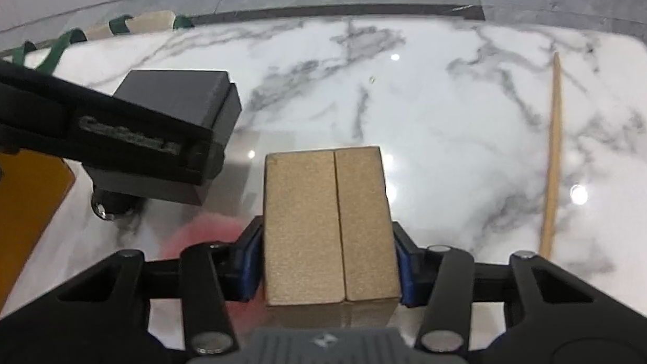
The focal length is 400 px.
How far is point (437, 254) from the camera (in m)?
0.099
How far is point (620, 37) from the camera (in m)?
0.283
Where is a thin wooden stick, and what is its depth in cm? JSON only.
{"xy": [554, 167], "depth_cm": 21.5}
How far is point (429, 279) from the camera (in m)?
0.094
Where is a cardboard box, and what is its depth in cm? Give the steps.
Location: (330, 252)
Endpoints: (264, 242), (392, 235)
Apparent span = sqrt((392 - 264)^2 + (242 - 235)^2) = 128 px
True span ≈ 3.8 cm
Depth = focal length * true span / apparent span = 400 * 3.8 / 128 = 11.9 cm
